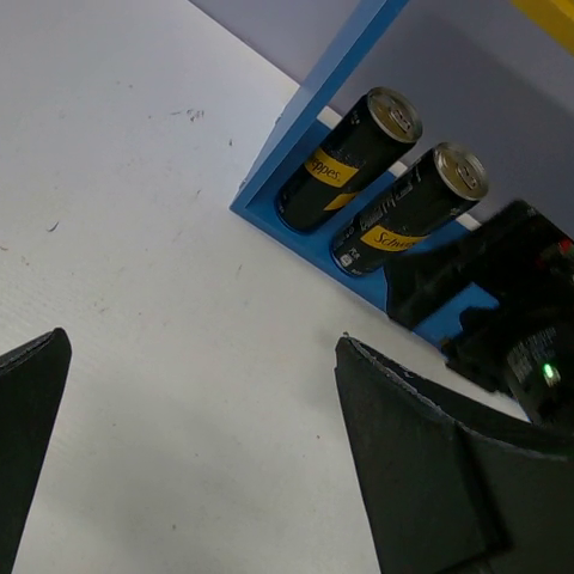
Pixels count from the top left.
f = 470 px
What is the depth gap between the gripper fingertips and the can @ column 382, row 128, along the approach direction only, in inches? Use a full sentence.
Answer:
In the gripper's forward direction, the gap from the tips to the can @ column 382, row 128 measures 9.3 inches.
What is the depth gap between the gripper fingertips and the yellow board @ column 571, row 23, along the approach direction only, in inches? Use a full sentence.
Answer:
In the gripper's forward direction, the gap from the tips to the yellow board @ column 571, row 23 measures 8.0 inches.
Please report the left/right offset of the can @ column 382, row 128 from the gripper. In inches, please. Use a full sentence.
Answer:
Relative to the jaws, the side-to-side position of the can @ column 382, row 128 is 4.9 inches right.
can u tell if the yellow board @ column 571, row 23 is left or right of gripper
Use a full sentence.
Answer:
In this image, the yellow board @ column 571, row 23 sits on the gripper's right.
